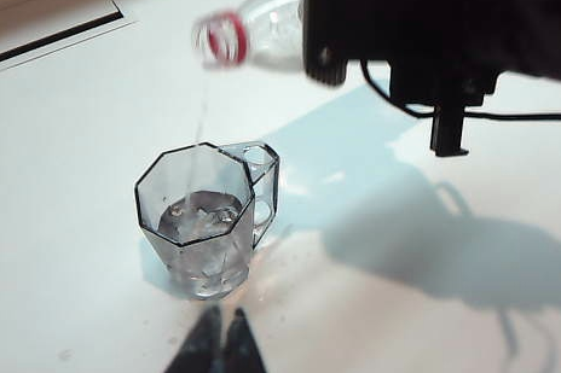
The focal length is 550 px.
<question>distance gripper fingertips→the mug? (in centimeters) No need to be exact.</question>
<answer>35 cm</answer>
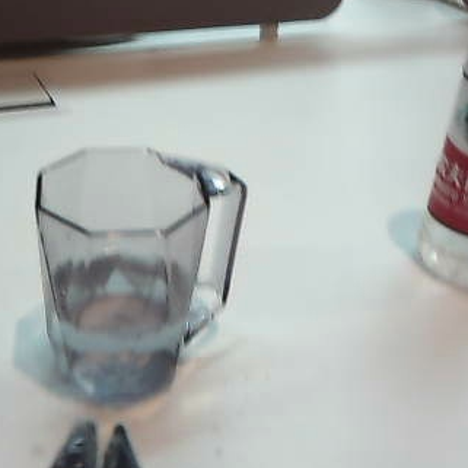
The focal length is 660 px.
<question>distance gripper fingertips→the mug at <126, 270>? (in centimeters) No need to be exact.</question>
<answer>18 cm</answer>
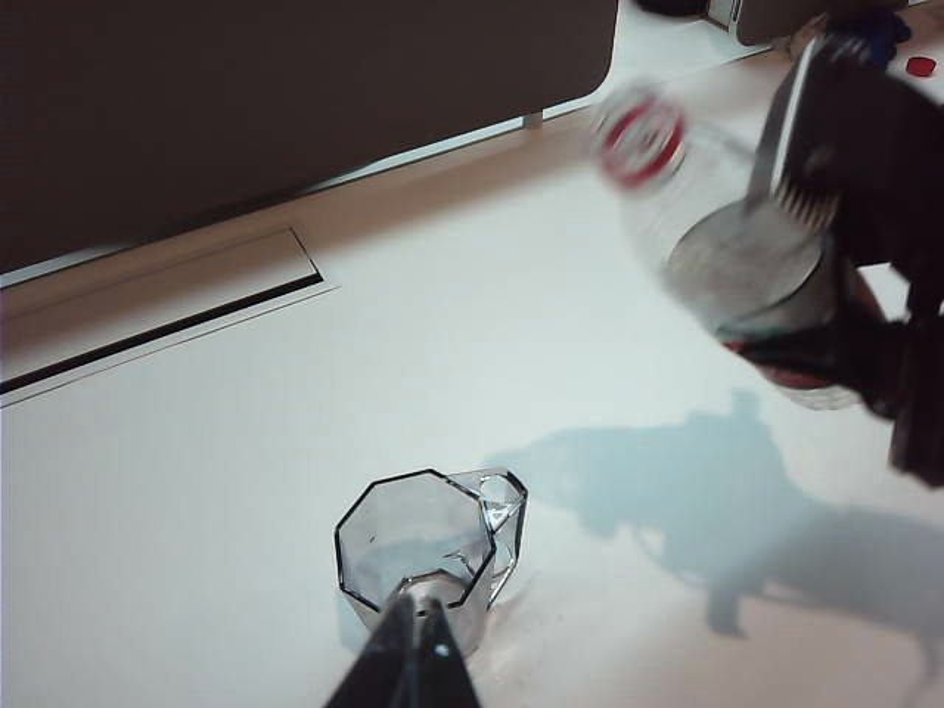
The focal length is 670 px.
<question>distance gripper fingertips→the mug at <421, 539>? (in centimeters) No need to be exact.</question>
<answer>31 cm</answer>
